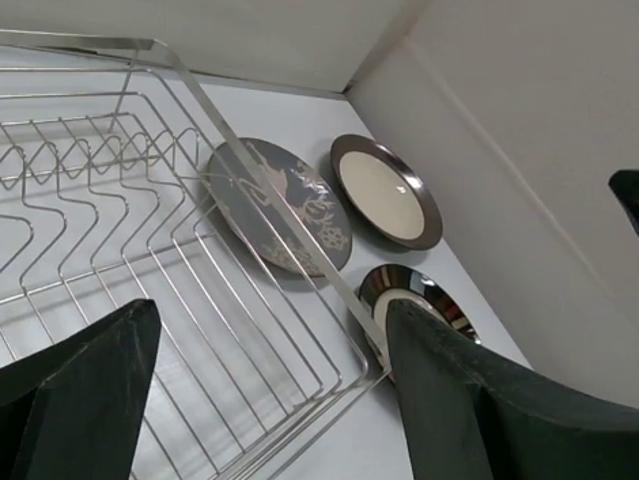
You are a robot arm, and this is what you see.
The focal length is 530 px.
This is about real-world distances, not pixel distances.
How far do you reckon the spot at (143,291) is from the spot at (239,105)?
My estimate is 39 centimeters.
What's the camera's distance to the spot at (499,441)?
7 centimeters or so.
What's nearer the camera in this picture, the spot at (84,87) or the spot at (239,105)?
The spot at (84,87) is in front.
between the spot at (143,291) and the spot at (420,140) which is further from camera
The spot at (420,140) is more distant.
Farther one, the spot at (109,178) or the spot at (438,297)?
Looks like the spot at (438,297).
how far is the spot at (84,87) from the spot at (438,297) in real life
I get 53 centimeters.
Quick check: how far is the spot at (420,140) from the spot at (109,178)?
About 62 centimeters, straight-line.
